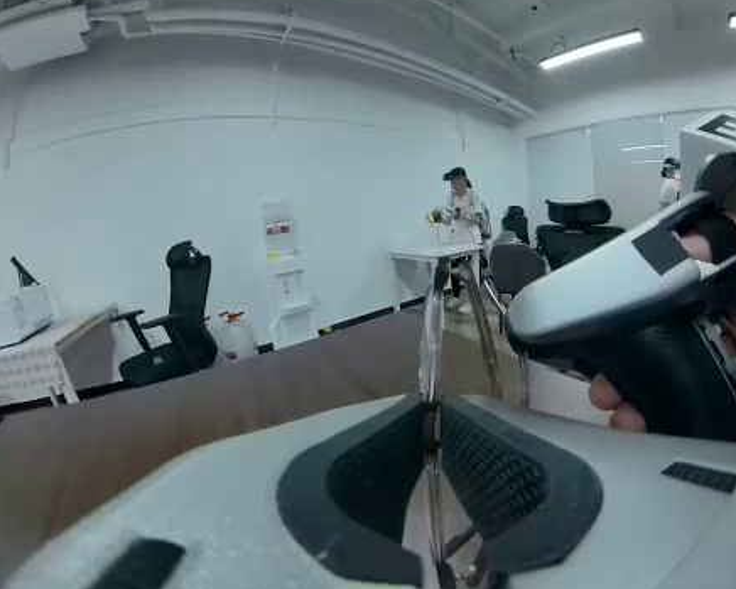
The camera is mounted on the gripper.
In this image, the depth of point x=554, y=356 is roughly 0.090m.
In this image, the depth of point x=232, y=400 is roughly 0.464m.
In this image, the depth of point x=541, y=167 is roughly 3.153m.
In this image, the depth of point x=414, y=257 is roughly 2.217m.
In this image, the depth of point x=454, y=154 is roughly 2.917m.
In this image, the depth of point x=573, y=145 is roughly 2.577m.
